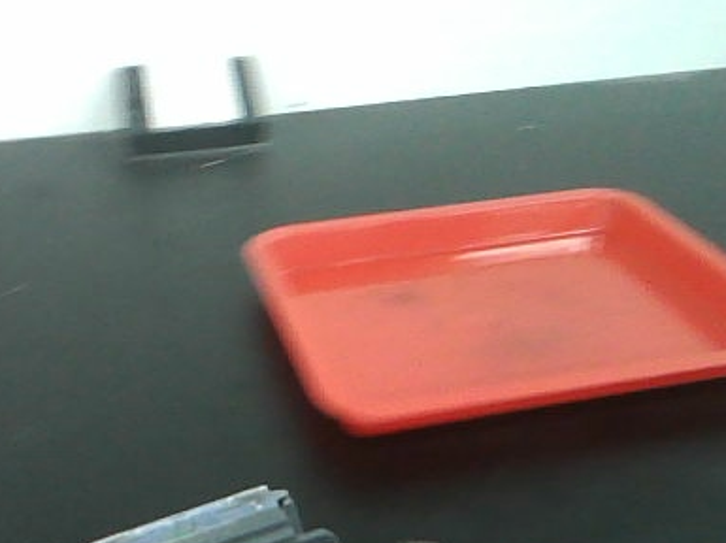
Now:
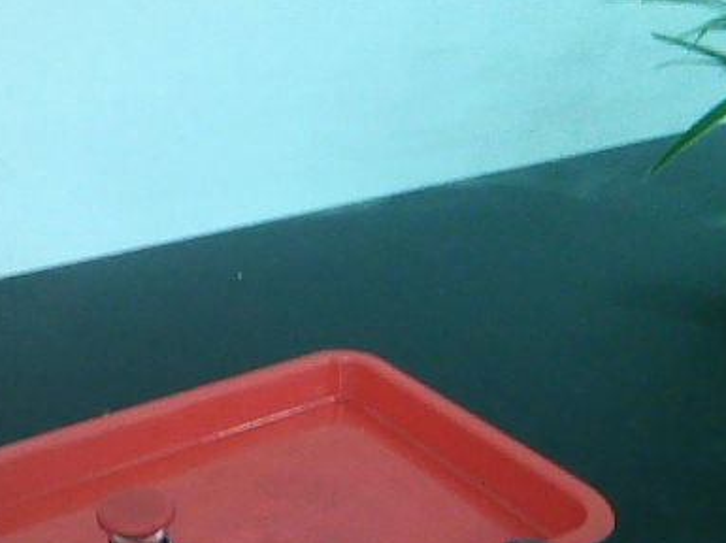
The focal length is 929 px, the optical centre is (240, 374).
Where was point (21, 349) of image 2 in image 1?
[324, 166]
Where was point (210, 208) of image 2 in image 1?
[516, 64]
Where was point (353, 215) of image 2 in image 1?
[662, 84]
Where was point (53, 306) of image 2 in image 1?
[356, 136]
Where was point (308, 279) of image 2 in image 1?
[597, 136]
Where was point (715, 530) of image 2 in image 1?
out of view
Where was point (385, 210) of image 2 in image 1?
[698, 82]
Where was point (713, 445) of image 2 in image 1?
out of view
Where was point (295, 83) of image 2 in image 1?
out of view
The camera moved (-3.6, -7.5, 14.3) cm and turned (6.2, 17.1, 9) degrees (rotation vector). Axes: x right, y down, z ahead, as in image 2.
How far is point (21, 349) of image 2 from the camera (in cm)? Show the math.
In image 1: (324, 166)
Lens distortion: small
Without the rotation = (324, 166) rotated by (-6.2, -17.1, -9) degrees = (19, 278)
Shift in y = 278 - 349 = -71 px
Pixels from centre = 278 - 374 = -96 px
Depth = (focal length × move down - pixels from centre × move ahead) / shift = (929 × (-7.5) - (-96) × 14.3) / (-71) = (-6967.5 - (-1372.8)) / (-71) = -5594.7 / (-71) = 78.8 cm
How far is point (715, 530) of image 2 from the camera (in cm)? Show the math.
In image 1: out of view, so can't triangulate
Depth ≈ 56.0 cm
